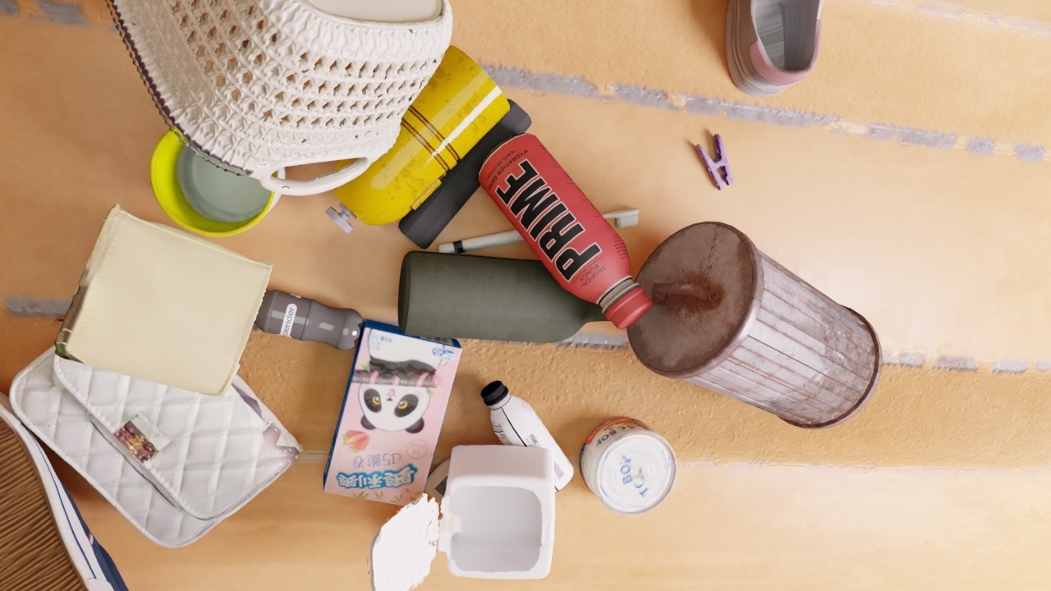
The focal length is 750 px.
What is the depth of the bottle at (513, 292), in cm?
65.0
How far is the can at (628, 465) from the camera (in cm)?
72.0
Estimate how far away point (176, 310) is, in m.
0.499
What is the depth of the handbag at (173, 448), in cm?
60.2
